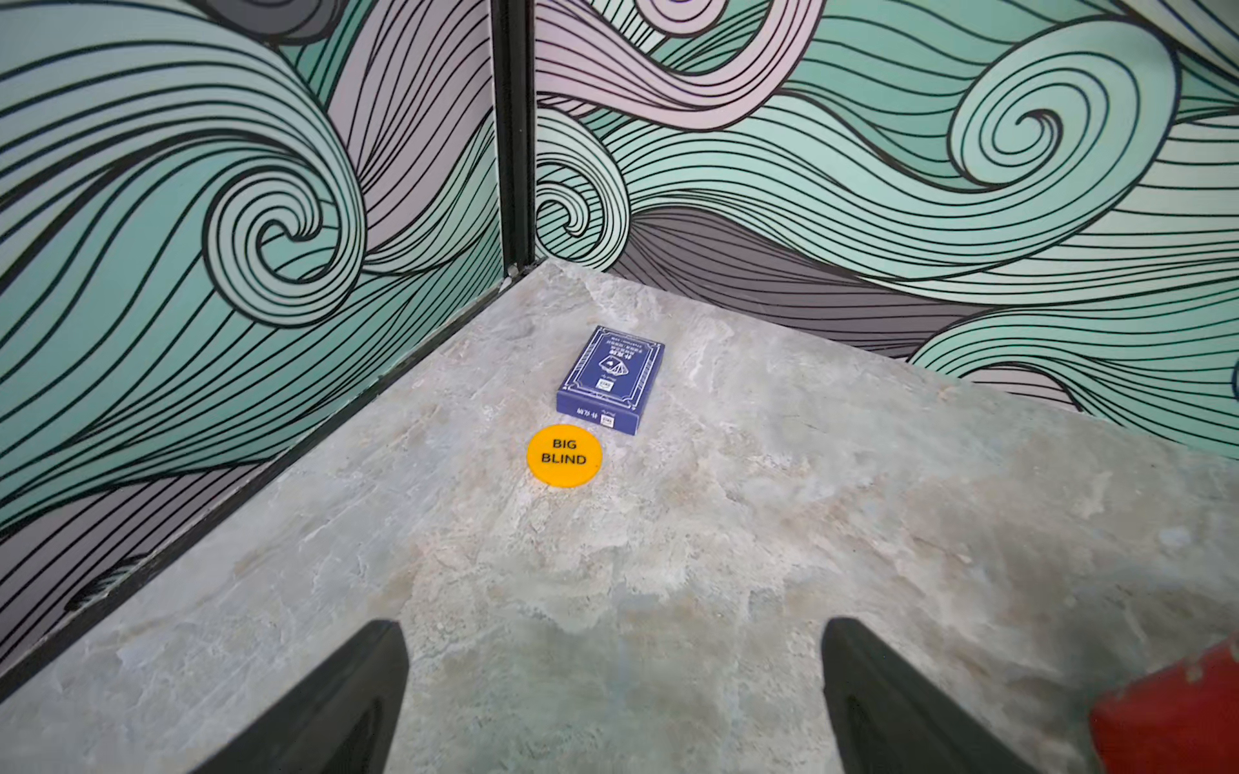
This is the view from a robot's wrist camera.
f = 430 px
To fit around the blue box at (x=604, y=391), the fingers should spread 57 mm.
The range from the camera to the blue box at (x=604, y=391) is 300 mm.
